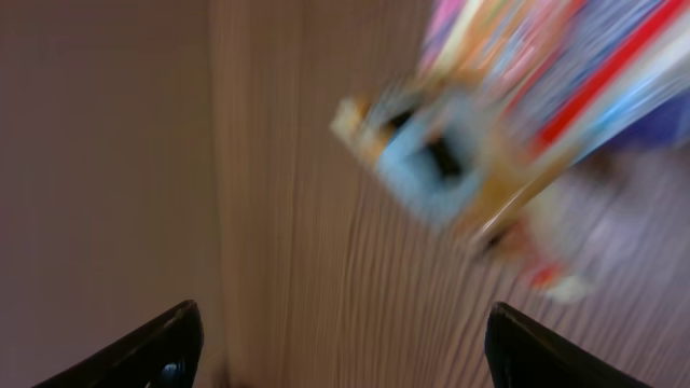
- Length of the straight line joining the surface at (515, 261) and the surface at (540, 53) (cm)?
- Approximately 16.0 centimetres.
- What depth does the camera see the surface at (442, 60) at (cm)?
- Approximately 16.2 centimetres.
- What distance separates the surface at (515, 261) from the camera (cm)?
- Approximately 24.3 centimetres.
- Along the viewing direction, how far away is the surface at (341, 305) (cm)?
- Approximately 38.4 centimetres.
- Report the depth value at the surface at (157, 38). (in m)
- Approximately 0.402 metres.
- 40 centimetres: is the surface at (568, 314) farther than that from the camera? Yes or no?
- No.
